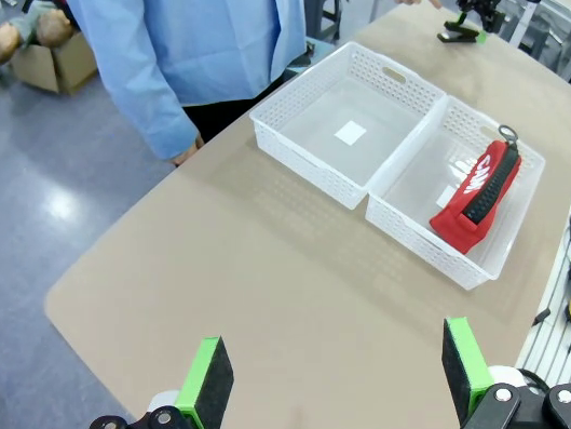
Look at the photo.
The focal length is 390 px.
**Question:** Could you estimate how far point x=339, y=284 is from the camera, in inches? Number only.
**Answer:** 20.9

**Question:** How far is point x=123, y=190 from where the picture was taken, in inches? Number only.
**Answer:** 66.1

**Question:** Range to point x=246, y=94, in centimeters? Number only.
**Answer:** 75.6

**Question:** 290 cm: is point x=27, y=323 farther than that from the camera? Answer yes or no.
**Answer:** No

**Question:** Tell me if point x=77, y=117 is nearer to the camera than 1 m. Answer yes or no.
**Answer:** No

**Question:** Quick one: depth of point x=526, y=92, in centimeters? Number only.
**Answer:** 79.7

